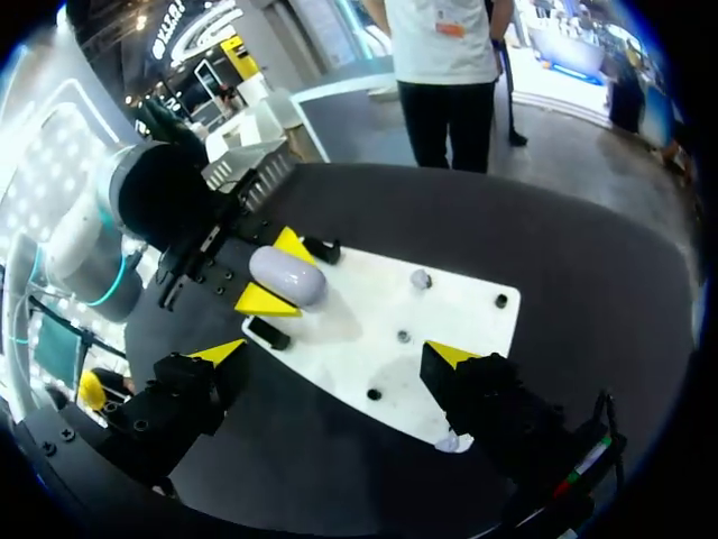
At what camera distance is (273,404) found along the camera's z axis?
22.2 centimetres

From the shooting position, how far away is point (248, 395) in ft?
0.780

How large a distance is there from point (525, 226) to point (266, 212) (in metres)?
0.428

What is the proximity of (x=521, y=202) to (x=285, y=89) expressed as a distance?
2359 millimetres

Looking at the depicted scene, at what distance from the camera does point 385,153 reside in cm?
165.0

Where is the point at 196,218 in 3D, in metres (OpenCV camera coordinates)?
(-0.114, -0.034, 0.156)

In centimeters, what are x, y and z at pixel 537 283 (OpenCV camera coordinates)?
(19.7, 2.2, 18.3)

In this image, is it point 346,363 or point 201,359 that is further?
point 346,363

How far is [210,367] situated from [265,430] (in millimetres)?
208

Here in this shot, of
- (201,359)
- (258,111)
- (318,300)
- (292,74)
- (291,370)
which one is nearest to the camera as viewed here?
(201,359)

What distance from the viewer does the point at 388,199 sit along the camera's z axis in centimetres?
33.1

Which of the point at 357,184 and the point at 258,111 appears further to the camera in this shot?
the point at 258,111

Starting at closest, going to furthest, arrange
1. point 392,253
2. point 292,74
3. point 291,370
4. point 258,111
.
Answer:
point 291,370
point 392,253
point 258,111
point 292,74

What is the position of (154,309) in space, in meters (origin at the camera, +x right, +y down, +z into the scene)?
(-0.468, 0.116, 0.436)

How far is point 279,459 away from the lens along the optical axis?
0.180 metres

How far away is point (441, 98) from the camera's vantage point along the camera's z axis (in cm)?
60.1

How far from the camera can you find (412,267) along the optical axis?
0.250m

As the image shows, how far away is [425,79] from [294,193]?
573mm

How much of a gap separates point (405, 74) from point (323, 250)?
701mm

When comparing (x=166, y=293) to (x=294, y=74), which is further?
(x=294, y=74)

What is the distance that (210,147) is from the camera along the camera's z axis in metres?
1.281

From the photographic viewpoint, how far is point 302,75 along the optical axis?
238.8 cm

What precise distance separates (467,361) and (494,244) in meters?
0.203
